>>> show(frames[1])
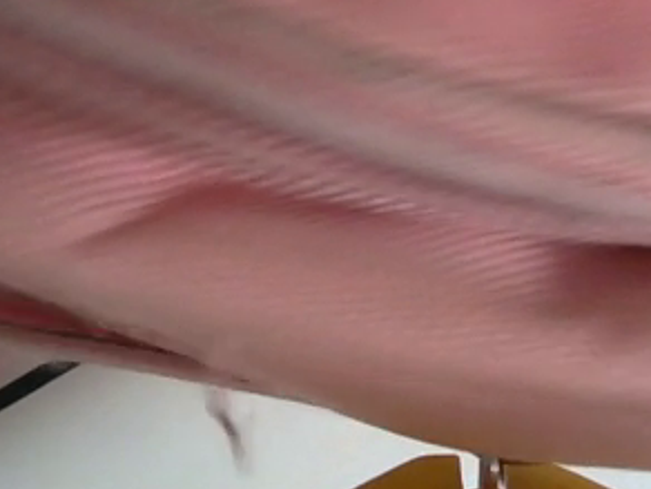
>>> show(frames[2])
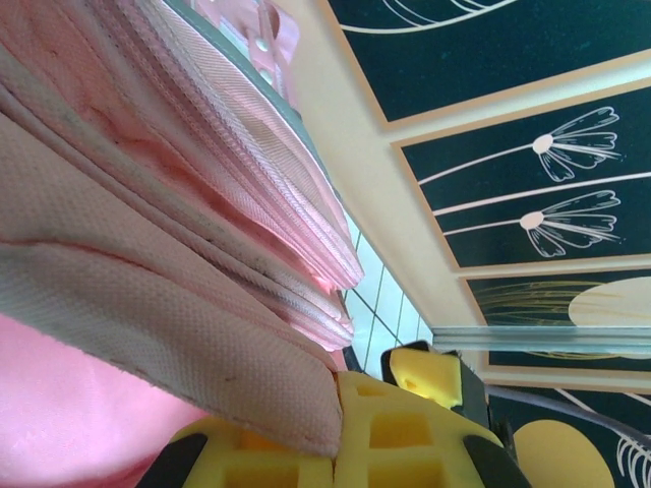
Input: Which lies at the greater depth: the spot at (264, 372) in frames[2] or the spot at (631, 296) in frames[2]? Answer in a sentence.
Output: It would be the spot at (631, 296) in frames[2].
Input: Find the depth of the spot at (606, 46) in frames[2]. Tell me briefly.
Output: 377 millimetres.
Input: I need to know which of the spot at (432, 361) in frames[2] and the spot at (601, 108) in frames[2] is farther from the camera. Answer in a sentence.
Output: The spot at (601, 108) in frames[2] is the farther one.
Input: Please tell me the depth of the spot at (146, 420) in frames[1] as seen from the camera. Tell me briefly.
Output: 188 millimetres or so.
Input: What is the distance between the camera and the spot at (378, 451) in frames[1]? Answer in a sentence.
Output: Its depth is about 191 millimetres.
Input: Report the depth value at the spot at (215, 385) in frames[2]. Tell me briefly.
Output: 61 millimetres or so.
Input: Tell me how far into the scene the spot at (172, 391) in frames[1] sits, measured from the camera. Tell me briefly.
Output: 189 millimetres.
